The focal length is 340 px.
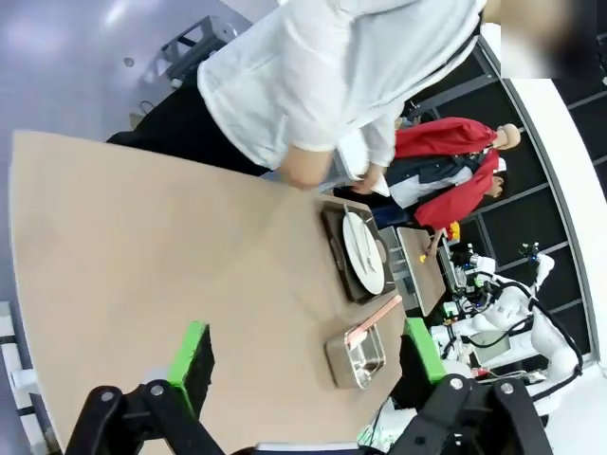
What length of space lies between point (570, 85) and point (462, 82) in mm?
1580

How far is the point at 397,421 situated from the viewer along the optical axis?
1.03m

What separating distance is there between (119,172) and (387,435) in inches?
43.81

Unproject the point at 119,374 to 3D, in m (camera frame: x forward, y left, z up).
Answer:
(0.307, 0.194, -0.150)

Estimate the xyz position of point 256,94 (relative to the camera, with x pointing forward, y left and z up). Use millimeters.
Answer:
(602, 85, 258)

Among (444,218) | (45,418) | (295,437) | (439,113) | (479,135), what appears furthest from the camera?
(439,113)

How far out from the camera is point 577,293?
3.31 m

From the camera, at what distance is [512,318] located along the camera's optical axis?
1.12 meters

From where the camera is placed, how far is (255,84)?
590mm

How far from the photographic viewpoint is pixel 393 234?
210.2 cm

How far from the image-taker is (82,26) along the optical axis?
133.9 centimetres

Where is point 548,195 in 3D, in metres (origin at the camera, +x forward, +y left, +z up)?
(3.531, -3.088, 0.468)

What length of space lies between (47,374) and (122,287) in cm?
13.8

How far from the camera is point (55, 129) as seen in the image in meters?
1.12

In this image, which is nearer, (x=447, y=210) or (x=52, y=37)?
(x=52, y=37)

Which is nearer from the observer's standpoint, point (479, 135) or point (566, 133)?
point (479, 135)

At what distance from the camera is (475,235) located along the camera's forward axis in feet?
13.31

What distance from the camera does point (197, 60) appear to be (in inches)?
72.28

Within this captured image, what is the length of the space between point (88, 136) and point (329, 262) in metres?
1.20

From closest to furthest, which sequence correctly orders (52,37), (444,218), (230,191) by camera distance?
(230,191), (52,37), (444,218)

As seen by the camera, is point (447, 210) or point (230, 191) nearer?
point (230, 191)

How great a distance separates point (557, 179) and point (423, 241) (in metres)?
2.46

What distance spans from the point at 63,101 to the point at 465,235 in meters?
4.37
